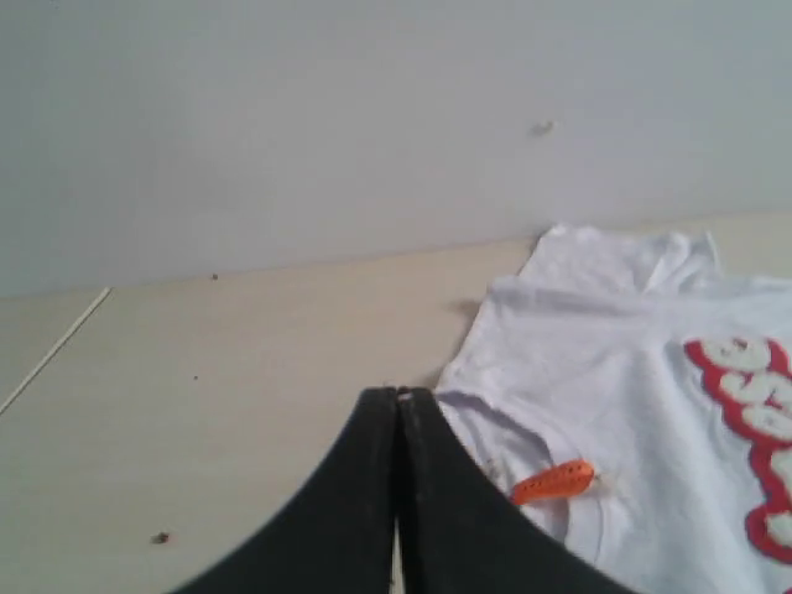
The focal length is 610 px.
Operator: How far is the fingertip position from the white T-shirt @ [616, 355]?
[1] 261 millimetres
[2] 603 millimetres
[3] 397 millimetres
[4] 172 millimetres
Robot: 3
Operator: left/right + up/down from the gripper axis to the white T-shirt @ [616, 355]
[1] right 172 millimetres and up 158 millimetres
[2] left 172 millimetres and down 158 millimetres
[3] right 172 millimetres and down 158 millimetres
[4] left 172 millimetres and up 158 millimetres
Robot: 3
